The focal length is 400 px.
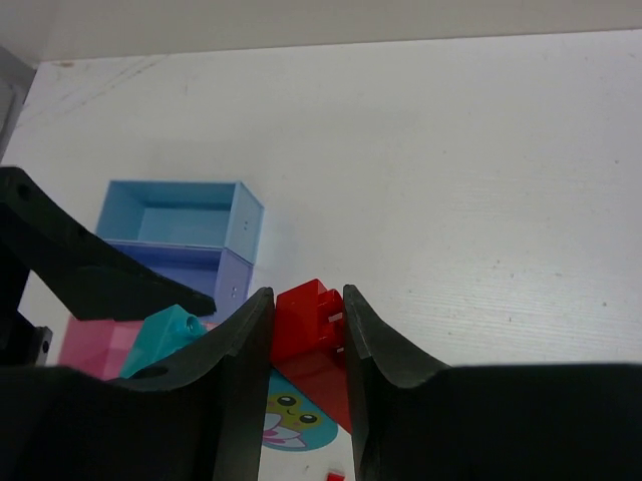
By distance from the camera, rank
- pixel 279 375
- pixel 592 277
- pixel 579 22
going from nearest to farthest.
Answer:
pixel 279 375 → pixel 592 277 → pixel 579 22

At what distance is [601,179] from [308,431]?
0.41 m

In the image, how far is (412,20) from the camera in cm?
47.6

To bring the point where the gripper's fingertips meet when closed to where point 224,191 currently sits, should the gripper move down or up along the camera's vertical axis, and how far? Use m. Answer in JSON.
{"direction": "up", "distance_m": 0.077}

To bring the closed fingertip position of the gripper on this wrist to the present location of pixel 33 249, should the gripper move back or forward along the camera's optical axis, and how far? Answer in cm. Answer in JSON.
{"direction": "forward", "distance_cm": 2.3}

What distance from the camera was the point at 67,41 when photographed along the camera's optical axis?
59.7 centimetres

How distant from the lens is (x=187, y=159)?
0.53 metres

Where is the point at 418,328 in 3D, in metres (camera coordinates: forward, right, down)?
(0.403, 0.097, 0.086)

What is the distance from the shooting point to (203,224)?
489 millimetres

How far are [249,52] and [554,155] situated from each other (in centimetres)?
41.9

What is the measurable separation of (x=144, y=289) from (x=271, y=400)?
10.0 cm

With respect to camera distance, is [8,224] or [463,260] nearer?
[8,224]

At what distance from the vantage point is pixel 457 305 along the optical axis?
15.81 inches

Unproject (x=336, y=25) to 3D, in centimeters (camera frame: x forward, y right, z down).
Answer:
(49.9, 1.7, -27.7)

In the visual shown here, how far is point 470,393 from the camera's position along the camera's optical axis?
0.107 feet

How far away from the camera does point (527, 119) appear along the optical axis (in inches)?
17.49

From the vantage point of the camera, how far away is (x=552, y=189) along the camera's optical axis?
1.363 feet

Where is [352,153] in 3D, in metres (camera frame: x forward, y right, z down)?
(0.478, 0.036, -0.108)

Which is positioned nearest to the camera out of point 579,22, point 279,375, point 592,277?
point 279,375

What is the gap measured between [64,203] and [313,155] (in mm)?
360

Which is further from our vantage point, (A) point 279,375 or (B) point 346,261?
(B) point 346,261

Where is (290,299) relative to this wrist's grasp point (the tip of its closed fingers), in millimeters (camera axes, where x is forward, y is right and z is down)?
(-1, -7, 2)

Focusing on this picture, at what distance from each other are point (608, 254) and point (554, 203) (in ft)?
0.23

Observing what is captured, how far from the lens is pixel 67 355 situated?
1.336ft

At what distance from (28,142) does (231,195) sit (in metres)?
0.39

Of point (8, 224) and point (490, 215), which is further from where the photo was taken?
point (490, 215)

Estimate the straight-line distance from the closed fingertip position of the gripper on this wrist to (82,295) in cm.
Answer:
13.2
